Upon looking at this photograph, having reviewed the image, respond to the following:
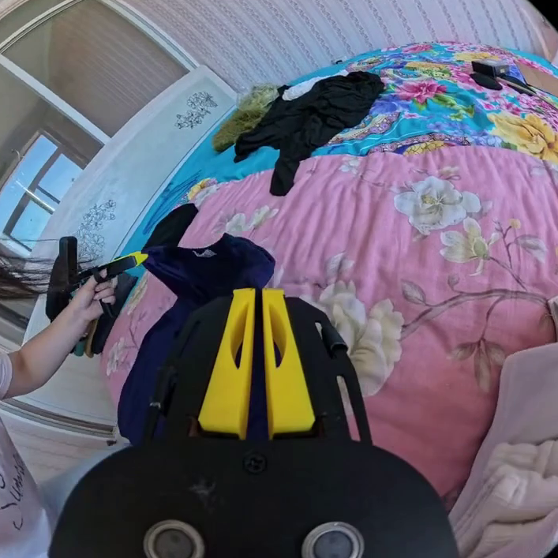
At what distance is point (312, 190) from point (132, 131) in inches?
54.34

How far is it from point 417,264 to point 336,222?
0.16m

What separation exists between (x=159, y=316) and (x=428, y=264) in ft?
2.08

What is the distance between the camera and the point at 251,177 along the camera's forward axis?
0.68 metres

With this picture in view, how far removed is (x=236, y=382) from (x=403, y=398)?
235 millimetres

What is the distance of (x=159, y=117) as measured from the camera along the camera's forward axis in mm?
1134

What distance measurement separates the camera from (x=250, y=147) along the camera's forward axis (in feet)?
2.56

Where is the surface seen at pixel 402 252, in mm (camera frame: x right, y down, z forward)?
(176, -38, 292)

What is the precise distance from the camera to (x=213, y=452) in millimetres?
43

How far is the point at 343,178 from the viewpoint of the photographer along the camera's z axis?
1.405 ft

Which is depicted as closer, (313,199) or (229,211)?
(313,199)

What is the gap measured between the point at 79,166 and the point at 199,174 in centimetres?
86.2

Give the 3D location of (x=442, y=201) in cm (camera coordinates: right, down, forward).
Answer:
(25.3, -12.0, 28.1)

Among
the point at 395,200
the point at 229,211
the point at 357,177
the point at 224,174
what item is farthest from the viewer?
the point at 224,174

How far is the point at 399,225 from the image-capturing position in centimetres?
31.0

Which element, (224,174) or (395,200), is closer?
(395,200)

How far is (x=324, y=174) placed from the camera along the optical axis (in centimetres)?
46.8

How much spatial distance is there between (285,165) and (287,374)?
60.4cm

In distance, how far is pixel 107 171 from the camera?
1.00 m

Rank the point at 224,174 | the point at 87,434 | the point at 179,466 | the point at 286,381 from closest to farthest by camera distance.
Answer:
the point at 179,466 → the point at 286,381 → the point at 224,174 → the point at 87,434

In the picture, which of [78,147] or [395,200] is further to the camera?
[78,147]

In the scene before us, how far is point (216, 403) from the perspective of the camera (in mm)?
60

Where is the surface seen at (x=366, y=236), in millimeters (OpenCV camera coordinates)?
(139, -68, 336)
